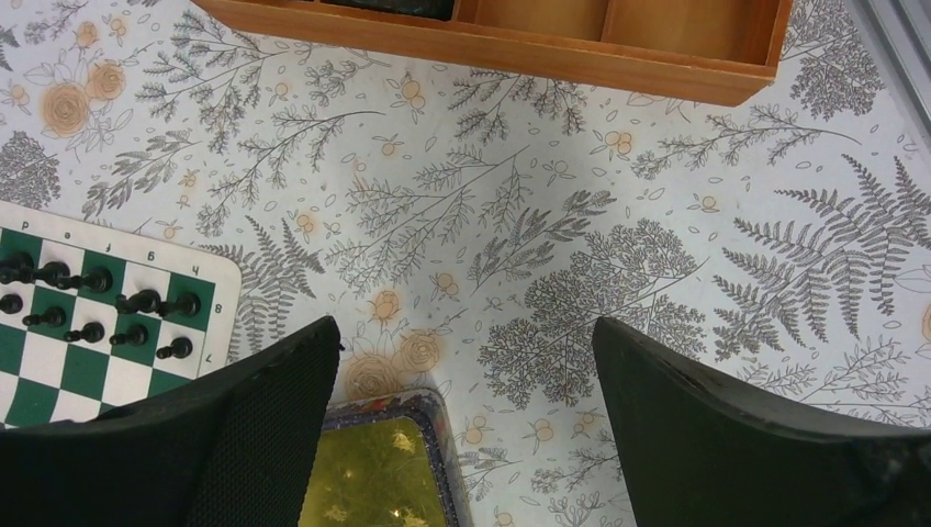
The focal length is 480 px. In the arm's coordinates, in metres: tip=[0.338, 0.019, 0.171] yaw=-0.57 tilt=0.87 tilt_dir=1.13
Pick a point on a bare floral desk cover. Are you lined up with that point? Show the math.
Bare floral desk cover: pixel (450, 203)
Going straight down, the gripper lands at: (508, 292)
Error right in the image ≈ -0.038 m
Error up in the image ≈ 0.060 m
Image right, in the arm's axes = (cos(yaw), sin(yaw)) = (cos(-0.57), sin(-0.57)) = (0.842, -0.540)
Image up, in the arm's axes = (-sin(yaw), cos(yaw)) = (0.540, 0.842)
Move = error right · image right + error up · image up = -0.038 · (0.842, -0.540) + 0.060 · (0.540, 0.842) = (0.000, 0.071) m
Goal = tip + move = (0.338, 0.019) + (0.000, 0.071) = (0.338, 0.090) m
Distance to move = √(0.000² + 0.071²) = 0.071 m
Lined up (within 0.02 m)? 0.071 ≥ 0.02, so no
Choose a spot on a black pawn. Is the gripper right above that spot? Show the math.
Black pawn: pixel (88, 334)
Going straight down, the gripper lands at: (508, 292)
Error right in the image ≈ -0.317 m
Error up in the image ≈ -0.035 m
Image right, in the arm's axes = (cos(yaw), sin(yaw)) = (cos(-0.57), sin(-0.57)) = (0.842, -0.540)
Image up, in the arm's axes = (-sin(yaw), cos(yaw)) = (0.540, 0.842)
Move = error right · image right + error up · image up = -0.317 · (0.842, -0.540) + (-0.035) · (0.540, 0.842) = (-0.286, 0.142) m
Goal = tip + move = (0.338, 0.019) + (-0.286, 0.142) = (0.052, 0.161) m
Distance to move = √((-0.286)² + 0.142²) = 0.319 m
Lined up (within 0.02 m)? 0.319 ≥ 0.02, so no
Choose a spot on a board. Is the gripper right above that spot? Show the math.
Board: pixel (66, 379)
Going straight down, the gripper lands at: (508, 292)
Error right in the image ≈ -0.341 m
Error up in the image ≈ -0.070 m
Image right, in the arm's axes = (cos(yaw), sin(yaw)) = (cos(-0.57), sin(-0.57)) = (0.842, -0.540)
Image up, in the arm's axes = (-sin(yaw), cos(yaw)) = (0.540, 0.842)
Move = error right · image right + error up · image up = -0.341 · (0.842, -0.540) + (-0.070) · (0.540, 0.842) = (-0.325, 0.125) m
Goal = tip + move = (0.338, 0.019) + (-0.325, 0.125) = (0.013, 0.144) m
Distance to move = √((-0.325)² + 0.125²) = 0.348 m
Lined up (within 0.02 m)? 0.348 ≥ 0.02, so no
